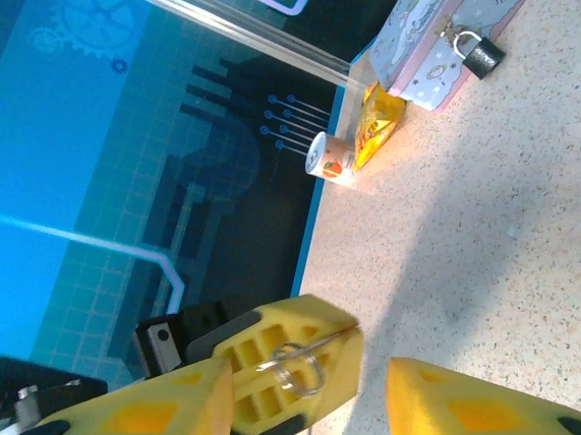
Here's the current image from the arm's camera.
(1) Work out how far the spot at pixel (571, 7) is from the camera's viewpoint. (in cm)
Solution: 34.0 cm.
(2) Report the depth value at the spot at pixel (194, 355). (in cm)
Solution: 16.9 cm.
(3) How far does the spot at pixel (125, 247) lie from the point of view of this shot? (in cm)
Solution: 71.9 cm.
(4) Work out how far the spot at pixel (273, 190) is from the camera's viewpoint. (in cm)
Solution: 83.2 cm.
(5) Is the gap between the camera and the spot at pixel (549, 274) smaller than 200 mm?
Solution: No.
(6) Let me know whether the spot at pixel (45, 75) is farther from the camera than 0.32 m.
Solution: Yes.
